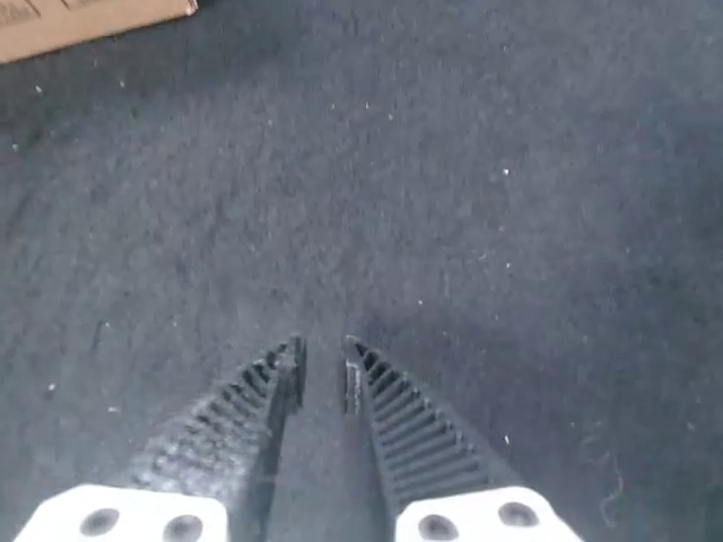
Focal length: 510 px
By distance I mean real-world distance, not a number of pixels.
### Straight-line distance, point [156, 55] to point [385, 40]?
0.078 m

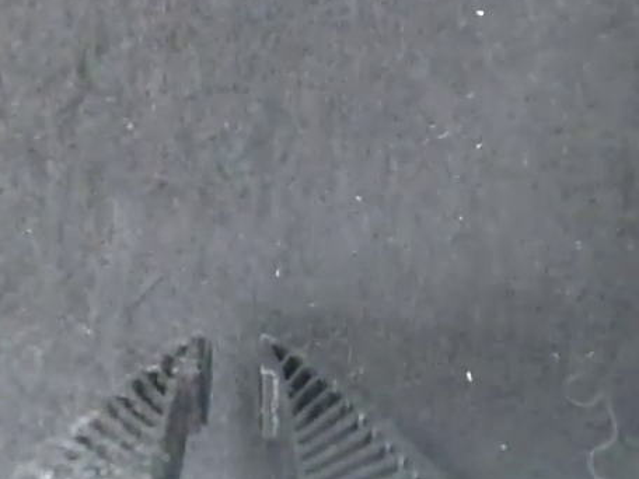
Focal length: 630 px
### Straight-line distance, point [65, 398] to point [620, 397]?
0.119 m

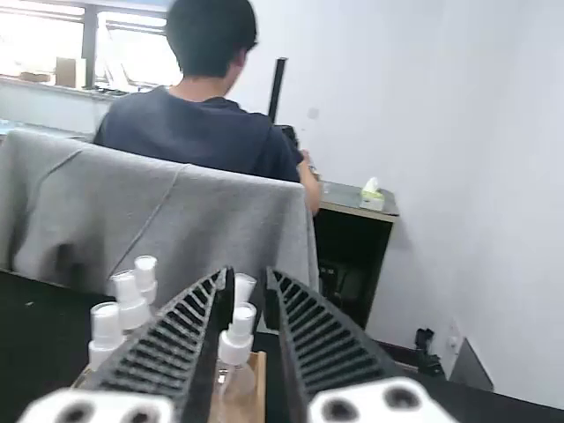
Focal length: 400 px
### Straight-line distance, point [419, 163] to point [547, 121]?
0.696 m

